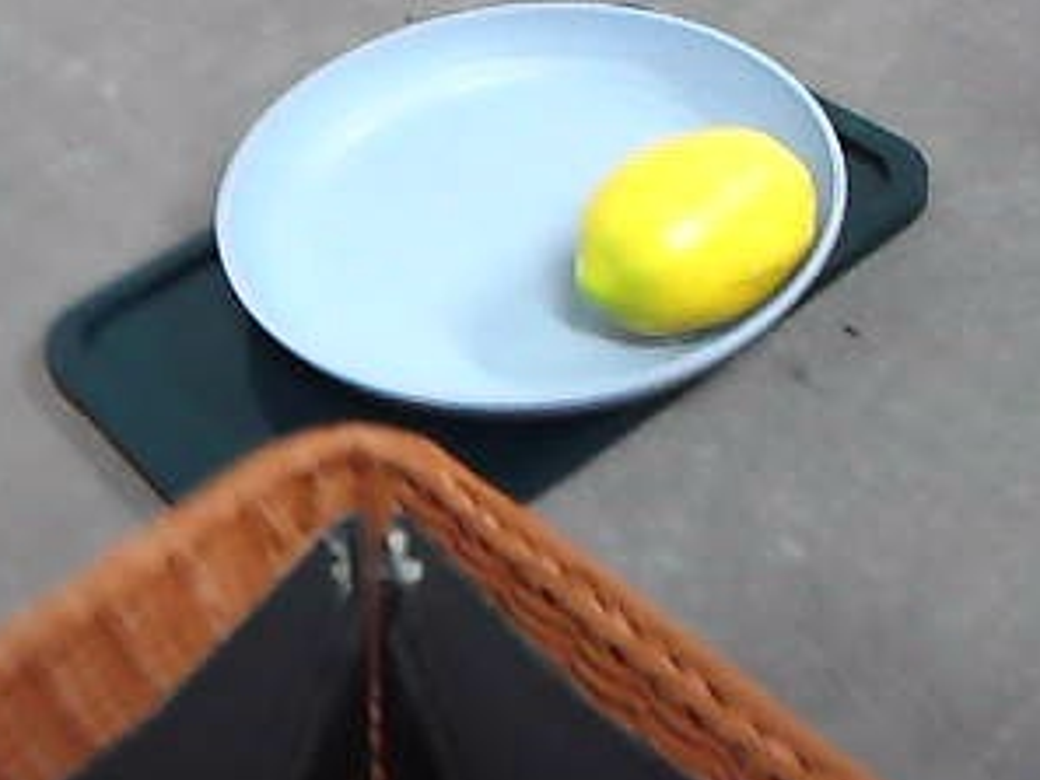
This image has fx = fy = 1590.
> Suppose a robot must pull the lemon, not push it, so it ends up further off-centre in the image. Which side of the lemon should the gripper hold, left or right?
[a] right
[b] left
[a] right
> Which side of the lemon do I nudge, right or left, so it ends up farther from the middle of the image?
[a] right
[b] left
[b] left
